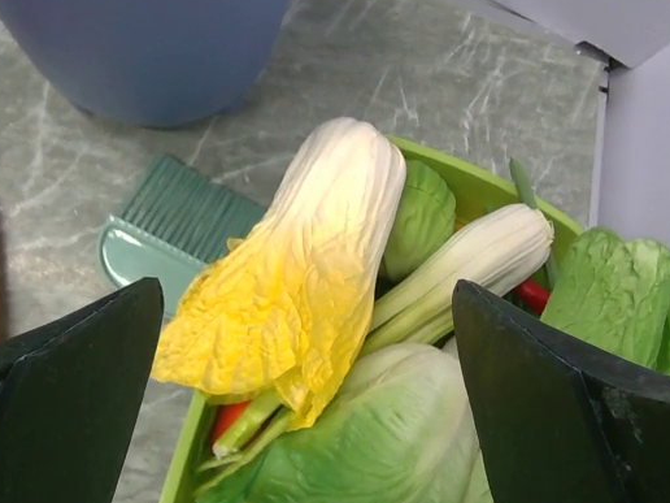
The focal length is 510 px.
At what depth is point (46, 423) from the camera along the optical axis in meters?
0.089

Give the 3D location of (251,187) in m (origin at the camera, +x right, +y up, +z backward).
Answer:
(-0.073, 0.056, -0.442)

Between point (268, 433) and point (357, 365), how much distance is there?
0.267 feet

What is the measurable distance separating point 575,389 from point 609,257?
0.828ft

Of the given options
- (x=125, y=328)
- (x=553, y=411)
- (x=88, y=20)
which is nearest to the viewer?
(x=553, y=411)

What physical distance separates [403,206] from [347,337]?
124 mm

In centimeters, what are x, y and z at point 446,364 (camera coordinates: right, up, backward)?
(6.6, -6.7, -31.0)

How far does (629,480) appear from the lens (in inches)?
2.51

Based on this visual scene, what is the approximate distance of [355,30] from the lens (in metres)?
0.499

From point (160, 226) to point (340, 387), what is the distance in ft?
0.705

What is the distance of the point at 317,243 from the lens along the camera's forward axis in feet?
0.953

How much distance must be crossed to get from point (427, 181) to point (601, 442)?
0.322 m

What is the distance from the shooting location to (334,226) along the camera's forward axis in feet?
0.976

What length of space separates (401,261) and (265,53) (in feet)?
0.615

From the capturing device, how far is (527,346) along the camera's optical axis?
0.094 meters

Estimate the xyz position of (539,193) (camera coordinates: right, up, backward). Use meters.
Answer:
(0.205, 0.059, -0.513)

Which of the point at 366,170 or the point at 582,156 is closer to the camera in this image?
the point at 366,170

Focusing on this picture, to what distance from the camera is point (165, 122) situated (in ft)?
1.341

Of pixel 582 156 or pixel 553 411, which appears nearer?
pixel 553 411

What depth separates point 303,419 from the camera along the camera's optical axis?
266 millimetres

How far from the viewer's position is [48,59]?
1.053ft

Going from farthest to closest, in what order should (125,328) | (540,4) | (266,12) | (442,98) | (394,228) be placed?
(540,4) → (442,98) → (394,228) → (266,12) → (125,328)

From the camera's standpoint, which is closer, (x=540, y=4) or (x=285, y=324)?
(x=285, y=324)
